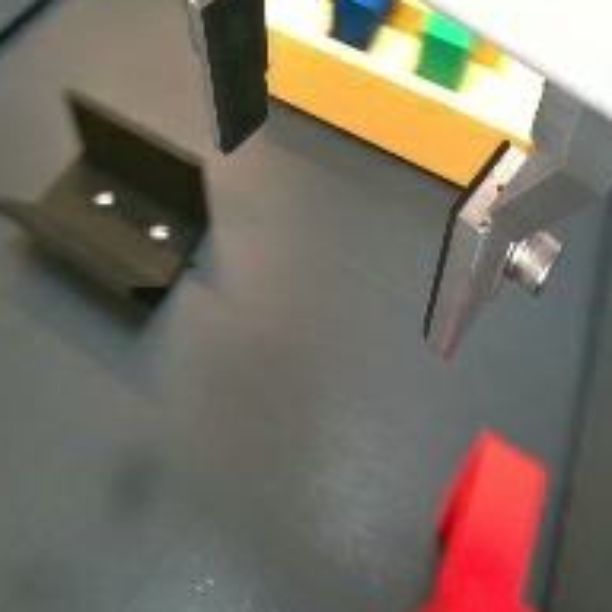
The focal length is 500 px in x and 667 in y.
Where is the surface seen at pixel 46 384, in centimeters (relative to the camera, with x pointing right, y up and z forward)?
(-16.6, -3.8, 31.6)

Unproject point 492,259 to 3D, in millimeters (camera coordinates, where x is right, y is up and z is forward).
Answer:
(41, 8, 110)

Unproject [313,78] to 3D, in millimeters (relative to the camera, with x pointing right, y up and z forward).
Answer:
(7, 139, 408)

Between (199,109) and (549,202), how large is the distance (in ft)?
1.252

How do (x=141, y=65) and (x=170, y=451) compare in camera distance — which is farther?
(x=141, y=65)

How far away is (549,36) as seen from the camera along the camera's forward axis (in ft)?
0.218

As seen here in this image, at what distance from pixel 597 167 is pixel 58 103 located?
17.64 inches

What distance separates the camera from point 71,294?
34.6 centimetres

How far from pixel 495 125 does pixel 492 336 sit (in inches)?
4.48

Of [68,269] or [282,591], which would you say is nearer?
[282,591]

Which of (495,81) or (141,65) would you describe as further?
(141,65)

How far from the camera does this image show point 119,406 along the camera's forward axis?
31.2cm

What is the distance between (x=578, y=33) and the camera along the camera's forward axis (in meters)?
0.064

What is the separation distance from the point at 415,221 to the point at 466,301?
276 mm

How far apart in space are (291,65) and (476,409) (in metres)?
0.250

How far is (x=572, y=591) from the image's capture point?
25.9 centimetres

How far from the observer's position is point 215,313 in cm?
34.4

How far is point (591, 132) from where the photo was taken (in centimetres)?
8.4

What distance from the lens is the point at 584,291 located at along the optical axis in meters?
0.363

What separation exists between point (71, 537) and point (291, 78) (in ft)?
0.998

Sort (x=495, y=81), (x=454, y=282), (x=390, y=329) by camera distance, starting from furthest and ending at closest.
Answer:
(x=495, y=81) → (x=390, y=329) → (x=454, y=282)

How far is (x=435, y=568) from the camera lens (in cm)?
27.6

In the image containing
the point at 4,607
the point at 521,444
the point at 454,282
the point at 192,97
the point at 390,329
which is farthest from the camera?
the point at 192,97
